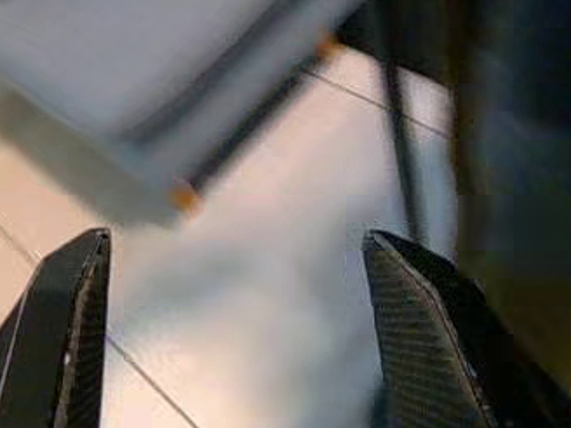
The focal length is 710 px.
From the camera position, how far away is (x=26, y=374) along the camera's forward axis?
3.02 inches

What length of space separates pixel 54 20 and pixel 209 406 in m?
0.528

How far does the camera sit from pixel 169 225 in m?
1.068

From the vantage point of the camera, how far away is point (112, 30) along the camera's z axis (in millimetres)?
840

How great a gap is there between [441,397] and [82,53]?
818 millimetres

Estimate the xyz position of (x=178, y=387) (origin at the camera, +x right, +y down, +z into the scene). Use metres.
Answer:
(-0.140, 0.224, 0.932)

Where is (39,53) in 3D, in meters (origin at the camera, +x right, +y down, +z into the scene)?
(-0.304, -0.199, 0.838)

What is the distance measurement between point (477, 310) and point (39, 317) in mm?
54

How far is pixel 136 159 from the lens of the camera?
0.819 meters

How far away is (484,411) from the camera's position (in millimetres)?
79

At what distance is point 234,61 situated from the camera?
0.839 metres

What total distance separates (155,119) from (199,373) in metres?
0.343

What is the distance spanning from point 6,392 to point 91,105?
76.6 cm

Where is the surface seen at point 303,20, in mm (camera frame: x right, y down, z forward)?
(23, -243, 886)

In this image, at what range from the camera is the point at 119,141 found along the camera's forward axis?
0.797 m

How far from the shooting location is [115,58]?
32.36 inches

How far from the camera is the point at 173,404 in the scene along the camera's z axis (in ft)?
3.032

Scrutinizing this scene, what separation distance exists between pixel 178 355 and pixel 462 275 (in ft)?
2.897
